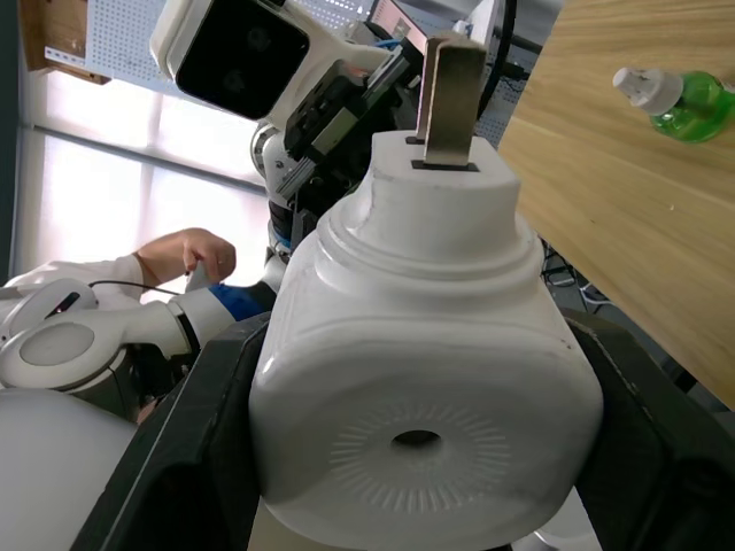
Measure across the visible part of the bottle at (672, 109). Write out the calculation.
Real size ≈ 4.3 cm
Opposite edges: (671, 136), (675, 75)
Apparent size = √((675 - 671)² + (136 - 75)²) = 61 px
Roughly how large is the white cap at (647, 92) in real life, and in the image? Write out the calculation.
Real size ≈ 2.7 cm
Opposite edges: (647, 111), (648, 70)
Apparent size = √((648 - 647)² + (111 - 70)²) = 41 px
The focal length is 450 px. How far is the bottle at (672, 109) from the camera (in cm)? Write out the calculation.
Depth = focal length × real size / apparent size = 450 × 4.3 / 61 = 31.7 cm
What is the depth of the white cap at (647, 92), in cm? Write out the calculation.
Depth = focal length × real size / apparent size = 450 × 2.7 / 41 = 29.6 cm
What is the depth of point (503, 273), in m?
0.07
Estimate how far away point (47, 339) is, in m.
0.28
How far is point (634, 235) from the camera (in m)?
0.36
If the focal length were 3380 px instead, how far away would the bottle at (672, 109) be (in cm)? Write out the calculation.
Depth = focal length × real size / apparent size = 3380 × 4.3 / 61 = 238.3 cm
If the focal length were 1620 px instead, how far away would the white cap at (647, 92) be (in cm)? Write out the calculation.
Depth = focal length × real size / apparent size = 1620 × 2.7 / 41 = 106.7 cm
